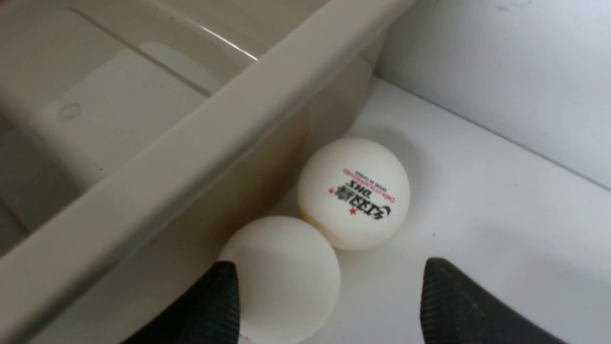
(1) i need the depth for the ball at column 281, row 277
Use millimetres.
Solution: I'd estimate 120 mm.
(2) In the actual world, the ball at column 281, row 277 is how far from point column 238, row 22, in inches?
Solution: It's about 6.2 in.
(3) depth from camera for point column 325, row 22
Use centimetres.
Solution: 9.1 cm, roughly.
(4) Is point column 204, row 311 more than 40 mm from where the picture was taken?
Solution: Yes
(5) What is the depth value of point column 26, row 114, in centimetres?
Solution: I'd say 21.2 cm.
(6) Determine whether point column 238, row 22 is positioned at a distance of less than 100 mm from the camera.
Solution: No
